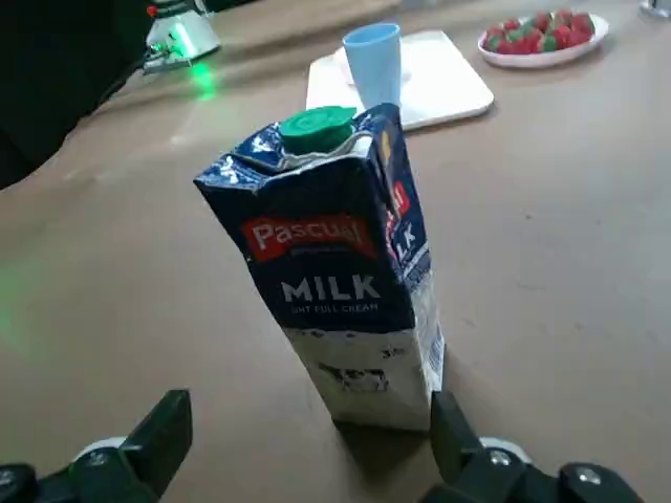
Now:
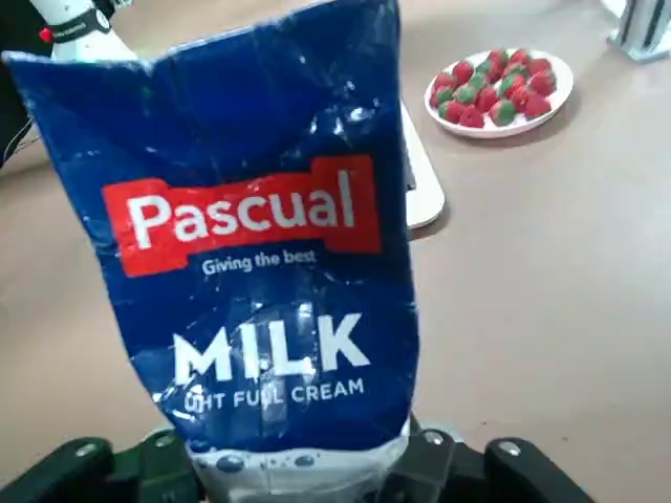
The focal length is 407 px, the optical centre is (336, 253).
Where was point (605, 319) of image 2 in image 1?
[634, 157]
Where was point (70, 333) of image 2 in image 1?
[158, 192]
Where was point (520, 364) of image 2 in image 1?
[559, 184]
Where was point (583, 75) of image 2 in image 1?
[617, 30]
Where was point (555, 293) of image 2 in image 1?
[590, 146]
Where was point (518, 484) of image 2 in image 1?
on the gripper
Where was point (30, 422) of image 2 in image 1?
[122, 241]
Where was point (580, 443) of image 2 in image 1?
[611, 224]
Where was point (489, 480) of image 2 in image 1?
on the gripper
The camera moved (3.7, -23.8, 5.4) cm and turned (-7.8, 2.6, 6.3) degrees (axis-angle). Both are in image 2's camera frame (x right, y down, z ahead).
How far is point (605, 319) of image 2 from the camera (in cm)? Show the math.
In image 1: (634, 157)
Lens distortion: small
Without the rotation = (634, 157) rotated by (7.8, -2.6, -6.3) degrees = (604, 68)
Shift in y = 68 - 319 = -251 px
Pixels from centre = 68 - 253 = -185 px
Depth = (focal length · move down - pixels from centre · move ahead) / shift = (407 · (-23.8) - (-185) · 5.4) / (-251) = (-9686.6 - (-999)) / (-251) = -8687.6 / (-251) = 34.6 cm
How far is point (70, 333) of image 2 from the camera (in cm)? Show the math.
In image 1: (158, 192)
Lens distortion: small
Without the rotation = (158, 192) rotated by (7.8, -2.6, -6.3) degrees = (121, 154)
Shift in y = 154 - 333 = -179 px
Pixels from centre = 154 - 253 = -99 px
Depth = (focal length · move down - pixels from centre · move ahead) / shift = (407 · (-23.8) - (-99) · 5.4) / (-179) = (-9686.6 - (-534.6)) / (-179) = -9152 / (-179) = 51.1 cm
